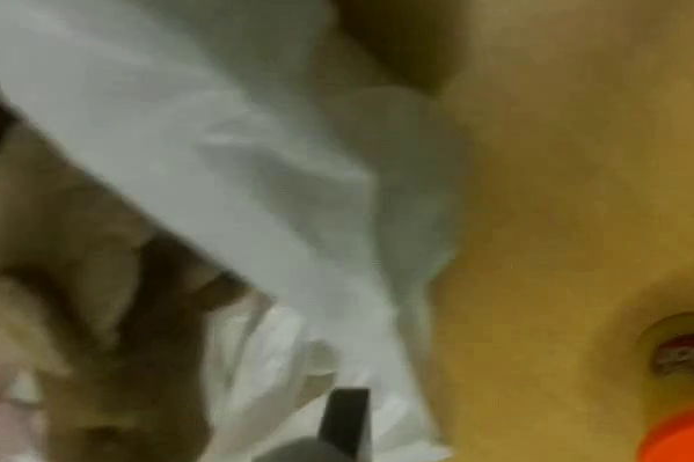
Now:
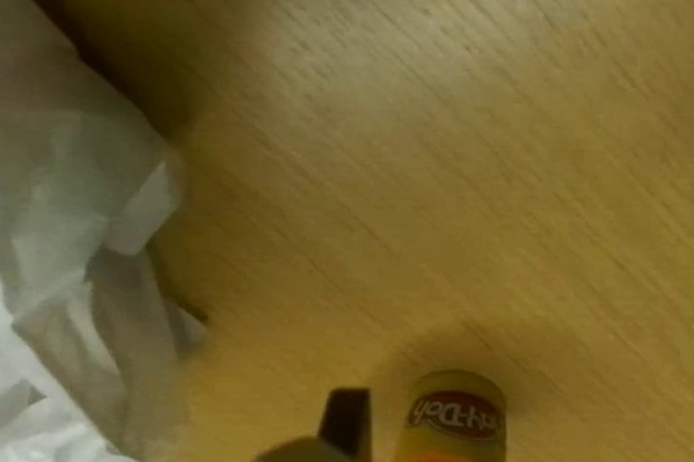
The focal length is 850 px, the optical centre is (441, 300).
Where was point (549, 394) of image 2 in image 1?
out of view
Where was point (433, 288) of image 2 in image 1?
[675, 230]
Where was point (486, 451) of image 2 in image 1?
out of view
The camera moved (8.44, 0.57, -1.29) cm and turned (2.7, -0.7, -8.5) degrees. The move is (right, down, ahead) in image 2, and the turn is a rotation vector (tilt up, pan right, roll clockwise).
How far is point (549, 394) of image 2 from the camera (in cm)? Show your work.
Match in image 1: out of view, so can't triangulate
Depth: about 32.0 cm
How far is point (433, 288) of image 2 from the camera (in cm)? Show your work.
Match in image 1: (675, 230)
Lens distortion: small
Without the rotation = (675, 230) rotated by (-2.7, 0.7, 8.5) degrees = (691, 306)
Shift in x = 691 - 433 = 258 px
Pixels from centre = 691 - 441 = 250 px
Depth = (focal length * move right - pixels from centre * move ahead) / shift = (850 * 8.44 - 250 * (-1.29)) / 258 = (7174 - (-322.5)) / 258 = 7496.5 / 258 = 29.1 cm
